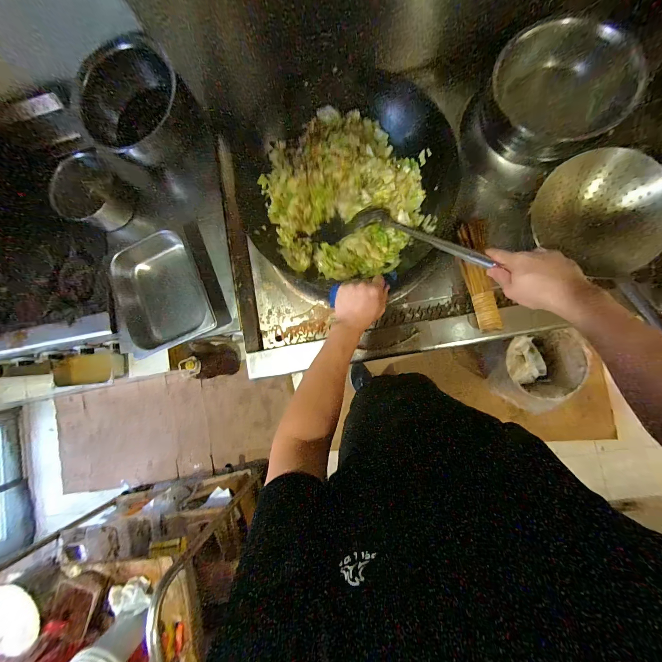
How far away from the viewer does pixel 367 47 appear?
0.616 meters

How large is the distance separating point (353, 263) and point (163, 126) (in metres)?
0.634

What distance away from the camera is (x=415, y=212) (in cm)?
66.0

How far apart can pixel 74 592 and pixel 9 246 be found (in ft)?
3.077

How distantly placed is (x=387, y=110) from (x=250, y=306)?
23.64 inches

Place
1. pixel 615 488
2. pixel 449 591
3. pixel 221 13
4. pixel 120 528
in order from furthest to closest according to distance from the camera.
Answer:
pixel 615 488 → pixel 120 528 → pixel 221 13 → pixel 449 591

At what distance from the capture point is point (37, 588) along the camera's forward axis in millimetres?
733

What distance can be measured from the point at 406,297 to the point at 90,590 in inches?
46.52

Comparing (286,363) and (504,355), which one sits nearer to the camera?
(286,363)

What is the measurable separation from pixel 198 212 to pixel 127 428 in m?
1.355

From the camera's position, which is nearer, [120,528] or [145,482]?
[120,528]

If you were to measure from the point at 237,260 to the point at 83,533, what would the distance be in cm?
119.4

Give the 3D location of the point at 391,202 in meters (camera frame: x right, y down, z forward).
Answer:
(0.149, -0.315, 0.686)

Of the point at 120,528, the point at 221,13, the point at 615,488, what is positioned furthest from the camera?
the point at 615,488

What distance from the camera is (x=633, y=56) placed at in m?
0.574

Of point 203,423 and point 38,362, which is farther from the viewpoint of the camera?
point 203,423

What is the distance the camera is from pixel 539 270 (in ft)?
1.259

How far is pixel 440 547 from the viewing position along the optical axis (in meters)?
0.431

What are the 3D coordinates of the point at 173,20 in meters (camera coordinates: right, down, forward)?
(-0.343, -0.674, 0.608)

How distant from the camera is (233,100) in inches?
24.52

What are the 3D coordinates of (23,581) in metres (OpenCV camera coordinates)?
(-0.799, 0.650, 0.728)

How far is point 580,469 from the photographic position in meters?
1.392

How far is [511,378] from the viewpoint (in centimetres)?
110.8
